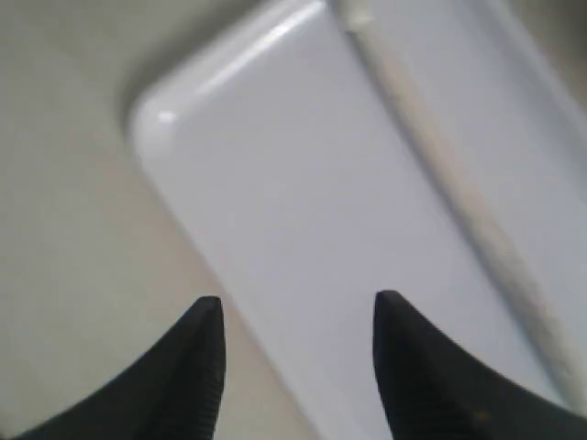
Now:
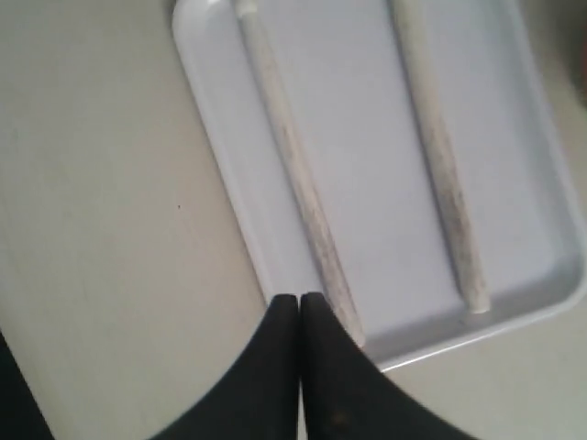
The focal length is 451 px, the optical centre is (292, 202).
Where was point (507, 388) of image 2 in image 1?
out of view
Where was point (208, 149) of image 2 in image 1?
[212, 277]
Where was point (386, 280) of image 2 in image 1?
hidden
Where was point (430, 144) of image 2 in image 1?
[476, 222]
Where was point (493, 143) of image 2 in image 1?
[558, 205]
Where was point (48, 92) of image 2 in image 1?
[29, 247]
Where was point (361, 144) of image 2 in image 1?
[390, 237]
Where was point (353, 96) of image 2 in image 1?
[367, 183]
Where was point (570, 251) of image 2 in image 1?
out of view
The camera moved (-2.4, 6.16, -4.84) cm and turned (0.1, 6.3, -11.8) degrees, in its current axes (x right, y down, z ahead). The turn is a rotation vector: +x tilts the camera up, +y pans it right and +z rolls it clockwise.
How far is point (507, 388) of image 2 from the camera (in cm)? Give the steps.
In image 1: out of view, so can't triangulate
Depth ≈ 28.9 cm
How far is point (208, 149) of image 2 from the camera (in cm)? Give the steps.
In image 1: (212, 277)
Lens distortion: small
Without the rotation = (212, 277) rotated by (-0.1, -6.3, 11.8) degrees = (146, 256)
Shift in y = 256 - 149 = 107 px
Pixels from centre = 256 - 202 = 54 px
Depth = (focal length × move down - pixels from centre × move ahead) / shift = (451 × 6.16 - 54 × (-4.84)) / 107 = (2778.16 - (-261.36)) / 107 = 3039.52 / 107 = 28.4 cm
